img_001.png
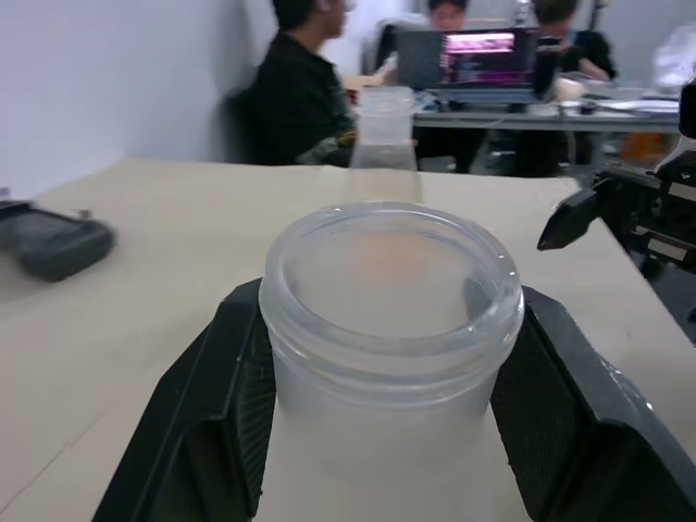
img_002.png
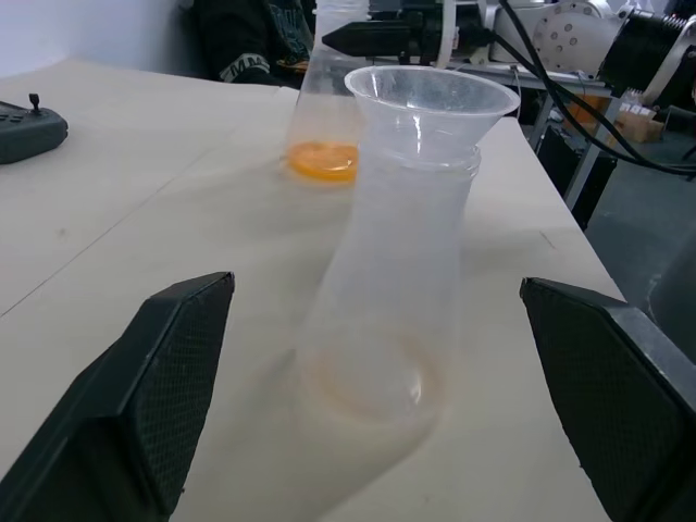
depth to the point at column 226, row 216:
0.345 m.
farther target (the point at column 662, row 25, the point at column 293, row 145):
The point at column 293, row 145.
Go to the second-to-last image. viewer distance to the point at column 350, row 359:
0.062 m.
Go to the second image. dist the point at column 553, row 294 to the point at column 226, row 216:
0.297 m.
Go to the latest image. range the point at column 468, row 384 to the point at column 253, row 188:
0.262 m.
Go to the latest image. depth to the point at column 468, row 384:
0.218 m.
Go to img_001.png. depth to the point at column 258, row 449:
0.067 m.
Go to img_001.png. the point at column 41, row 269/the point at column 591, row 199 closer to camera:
The point at column 591, row 199.
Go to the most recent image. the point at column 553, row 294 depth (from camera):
0.089 m.
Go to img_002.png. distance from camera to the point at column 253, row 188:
0.389 m.
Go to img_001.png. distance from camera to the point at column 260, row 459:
0.069 m.
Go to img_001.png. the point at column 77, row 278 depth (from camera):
0.414 m.
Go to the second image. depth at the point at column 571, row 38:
0.333 m.
